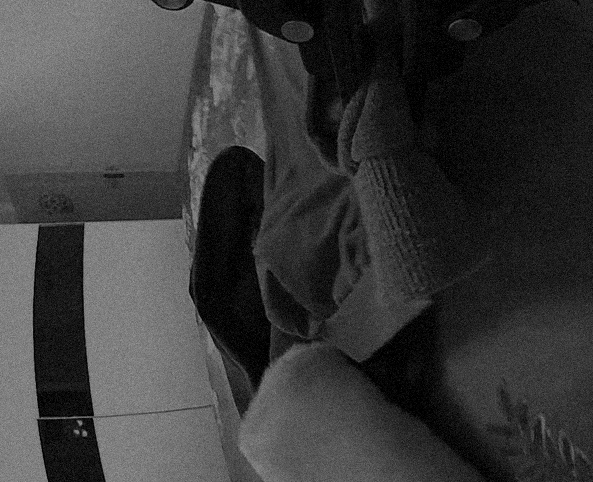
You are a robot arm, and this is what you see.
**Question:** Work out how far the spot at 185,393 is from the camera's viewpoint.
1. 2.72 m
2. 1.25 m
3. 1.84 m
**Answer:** 3.

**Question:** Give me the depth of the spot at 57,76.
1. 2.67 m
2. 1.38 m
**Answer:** 1.

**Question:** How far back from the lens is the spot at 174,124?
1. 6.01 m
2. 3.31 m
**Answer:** 2.

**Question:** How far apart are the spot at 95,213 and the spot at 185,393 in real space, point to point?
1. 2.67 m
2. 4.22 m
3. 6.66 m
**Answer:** 1.

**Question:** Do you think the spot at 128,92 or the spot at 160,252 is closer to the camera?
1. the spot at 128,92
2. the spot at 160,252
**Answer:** 2.

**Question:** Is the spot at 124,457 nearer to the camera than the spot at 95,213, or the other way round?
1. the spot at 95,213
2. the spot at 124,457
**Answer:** 2.

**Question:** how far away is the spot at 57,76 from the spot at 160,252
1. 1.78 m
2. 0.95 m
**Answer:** 1.

